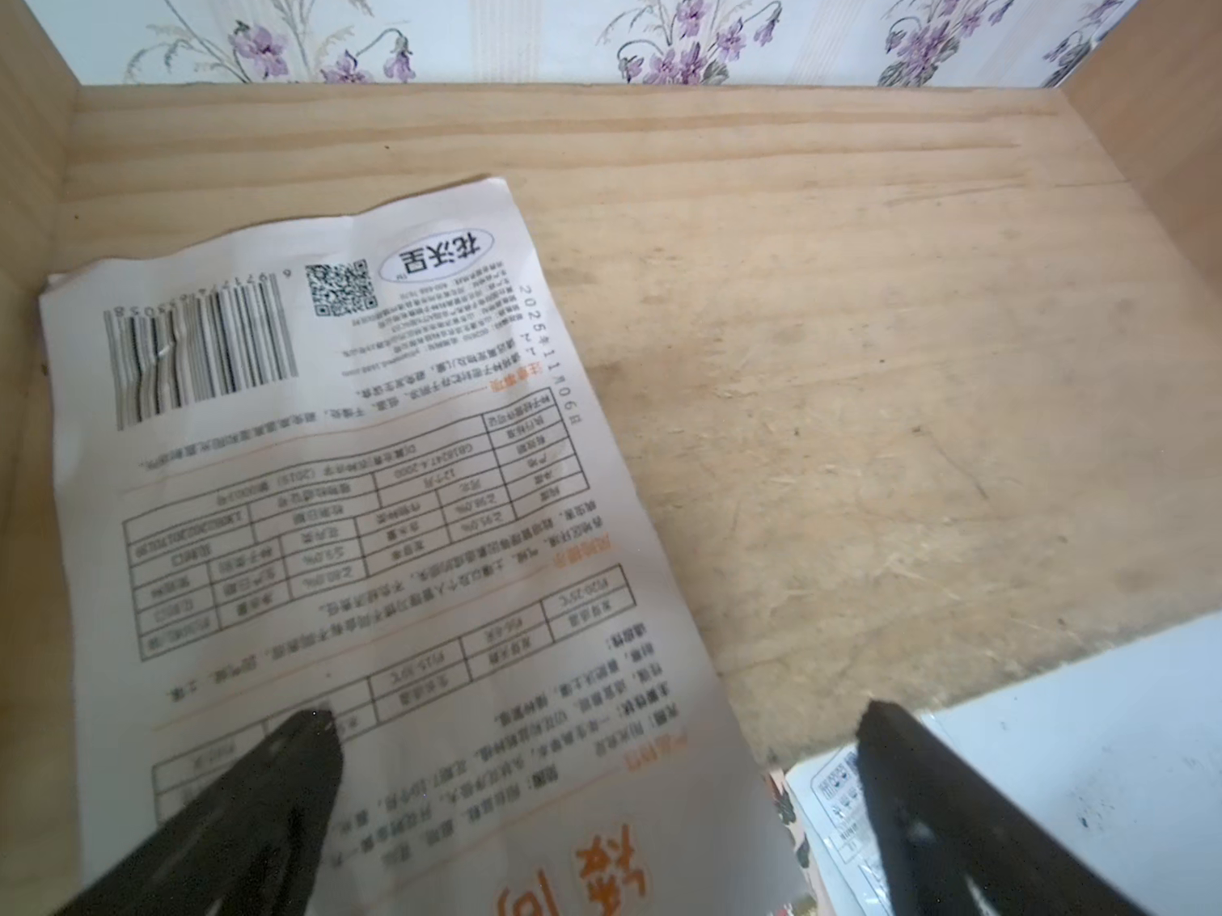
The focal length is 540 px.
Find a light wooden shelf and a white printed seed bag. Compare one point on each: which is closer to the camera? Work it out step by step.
Light wooden shelf: at (924, 367), depth ≈ 16.5 cm
White printed seed bag: at (353, 491), depth ≈ 11.8 cm
Depths: 11.8 < 16.5
Answer: white printed seed bag
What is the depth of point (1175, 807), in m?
0.347
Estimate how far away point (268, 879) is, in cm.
7.9
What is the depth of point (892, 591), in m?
0.135
